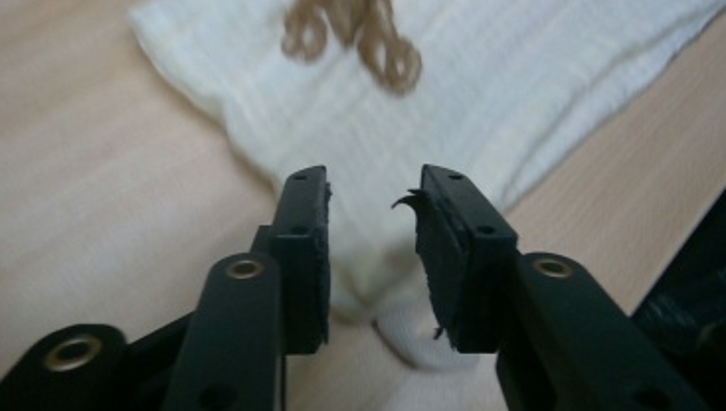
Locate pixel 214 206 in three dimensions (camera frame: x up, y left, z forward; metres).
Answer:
(0.000, 0.046, 0.131)

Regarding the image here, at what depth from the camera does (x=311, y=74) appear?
0.516 ft

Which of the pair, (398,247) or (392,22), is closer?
(398,247)

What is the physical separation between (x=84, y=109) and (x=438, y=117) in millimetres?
121

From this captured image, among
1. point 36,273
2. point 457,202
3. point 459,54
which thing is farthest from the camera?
point 459,54

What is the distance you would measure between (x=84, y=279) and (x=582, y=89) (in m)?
0.19

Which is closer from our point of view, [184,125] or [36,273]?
[36,273]

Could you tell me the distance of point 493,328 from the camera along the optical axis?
8.3 cm

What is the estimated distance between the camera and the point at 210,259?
12.5cm

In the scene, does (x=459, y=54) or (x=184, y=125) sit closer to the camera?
(x=184, y=125)

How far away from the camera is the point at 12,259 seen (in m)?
0.11

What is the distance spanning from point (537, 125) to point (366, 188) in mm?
74

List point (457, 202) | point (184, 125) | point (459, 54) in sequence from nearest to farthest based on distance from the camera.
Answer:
point (457, 202), point (184, 125), point (459, 54)

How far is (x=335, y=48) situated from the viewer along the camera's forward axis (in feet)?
0.54

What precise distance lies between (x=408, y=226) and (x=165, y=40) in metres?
0.11

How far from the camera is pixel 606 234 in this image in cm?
15.5

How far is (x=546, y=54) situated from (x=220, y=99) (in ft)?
0.44

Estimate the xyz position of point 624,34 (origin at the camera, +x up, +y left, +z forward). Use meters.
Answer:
(0.077, -0.117, 0.197)

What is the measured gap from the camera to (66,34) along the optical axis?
0.14m

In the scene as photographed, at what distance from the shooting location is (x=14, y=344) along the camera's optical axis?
107 millimetres

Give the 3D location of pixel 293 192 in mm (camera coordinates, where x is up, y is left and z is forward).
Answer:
(3, 15, 95)

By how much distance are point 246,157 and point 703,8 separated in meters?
0.23

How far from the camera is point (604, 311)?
0.215ft
